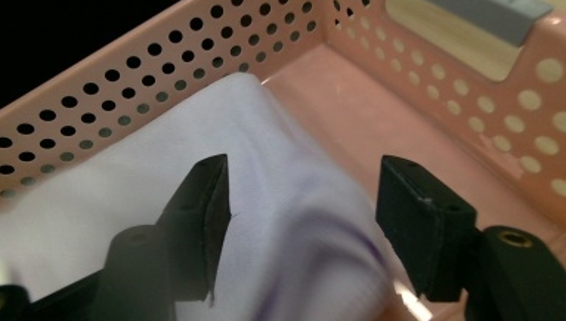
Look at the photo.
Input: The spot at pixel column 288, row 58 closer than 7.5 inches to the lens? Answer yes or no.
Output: No
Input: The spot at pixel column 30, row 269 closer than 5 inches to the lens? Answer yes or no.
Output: No
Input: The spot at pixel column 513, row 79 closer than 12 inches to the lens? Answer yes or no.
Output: Yes
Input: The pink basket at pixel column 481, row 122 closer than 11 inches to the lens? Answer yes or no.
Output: Yes
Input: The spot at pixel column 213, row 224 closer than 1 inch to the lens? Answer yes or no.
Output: No
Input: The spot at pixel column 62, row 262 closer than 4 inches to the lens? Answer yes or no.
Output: No
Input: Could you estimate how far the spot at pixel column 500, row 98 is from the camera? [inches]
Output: ~6 inches
